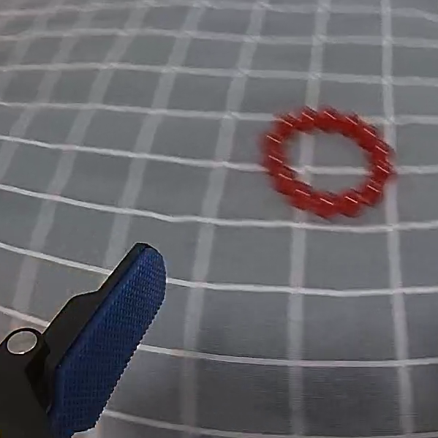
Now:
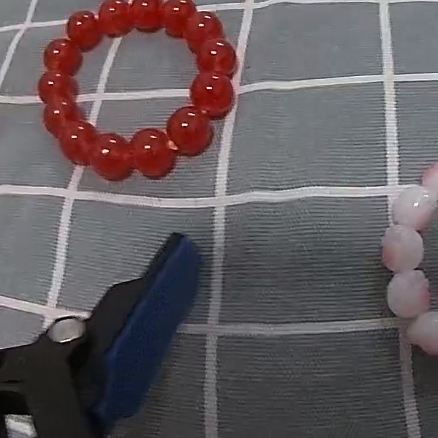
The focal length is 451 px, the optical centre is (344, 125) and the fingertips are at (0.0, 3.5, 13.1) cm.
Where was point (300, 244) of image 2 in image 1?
[435, 249]
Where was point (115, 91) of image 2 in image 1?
[318, 167]
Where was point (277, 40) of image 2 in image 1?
[410, 144]
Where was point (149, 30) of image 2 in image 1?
[332, 131]
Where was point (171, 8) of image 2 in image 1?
[347, 120]
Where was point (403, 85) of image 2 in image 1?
out of view
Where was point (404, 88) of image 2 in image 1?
out of view
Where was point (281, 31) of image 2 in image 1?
[412, 138]
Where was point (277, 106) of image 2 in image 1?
[416, 181]
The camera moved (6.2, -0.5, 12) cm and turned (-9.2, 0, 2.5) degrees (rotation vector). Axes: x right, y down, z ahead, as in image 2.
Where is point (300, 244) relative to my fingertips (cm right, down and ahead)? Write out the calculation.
Match in image 1: (435, 249)
Lens distortion: small
With the camera's turn undone = (435, 249) rotated by (9.2, 0, -2.5) degrees = (436, 170)
Disparity in x = 436 - 300 = 136 px
Pixels from centre = 436 - 344 = 92 px
Depth = (focal length * move right - pixels from centre * move ahead) / disparity = (451 * 6.2 - 92 * 12) / 136 = (2796.2 - 1104) / 136 = 1692.2 / 136 = 12.4 cm
Right of the camera = (x - centre x) * depth / focal length = (300 - 344) * 12.4 / 451 = -1.2 cm
Down from the camera = (y - centre y) * depth / focal length = (244 - 125) * 12.4 / 451 = 3.3 cm
Offset = (right, down, depth) - fingertips = (-1.2, 3.3, 12.4) - (0.0, 3.5, 13.1) = (-1.2, -0.2, -0.7) cm
Between the fingers? yes
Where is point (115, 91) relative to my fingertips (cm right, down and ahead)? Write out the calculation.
Match in image 1: (318, 167)
Lens distortion: too large to triangulate
Depth: about 13.8 cm
Right of the camera: about -7.8 cm
Down from the camera: about -1.2 cm
Offset = (right, down, depth) - fingertips = (-7.8, -1.2, 13.8) - (0.0, 3.5, 13.1) = (-7.8, -4.7, 0.7) cm
Between the fingers? no
